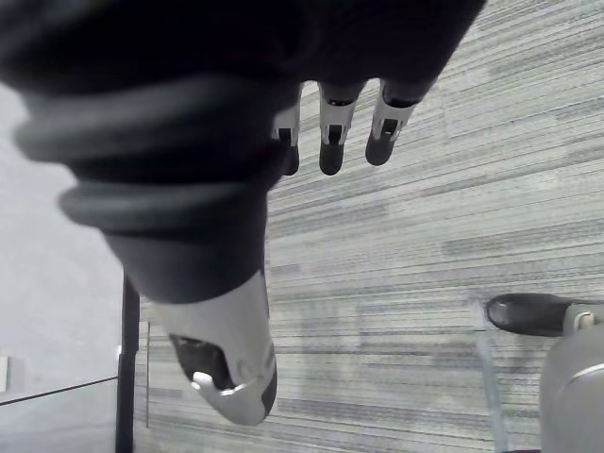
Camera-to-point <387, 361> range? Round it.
58 cm

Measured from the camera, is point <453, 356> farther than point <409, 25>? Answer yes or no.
yes

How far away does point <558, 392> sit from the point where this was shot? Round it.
22 cm

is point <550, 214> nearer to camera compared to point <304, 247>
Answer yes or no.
yes

